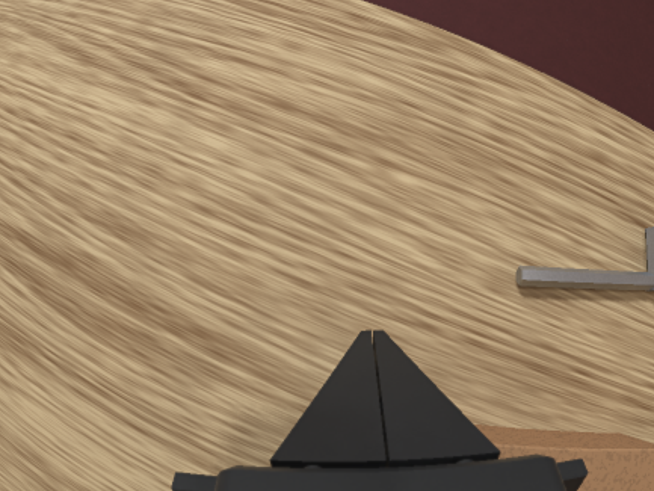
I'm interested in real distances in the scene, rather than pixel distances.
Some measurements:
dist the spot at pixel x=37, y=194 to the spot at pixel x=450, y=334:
8 inches
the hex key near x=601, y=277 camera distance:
7 inches
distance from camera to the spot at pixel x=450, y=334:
7 inches
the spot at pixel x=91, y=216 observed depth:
8 inches
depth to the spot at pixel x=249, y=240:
8 inches
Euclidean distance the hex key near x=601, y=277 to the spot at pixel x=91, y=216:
9 inches
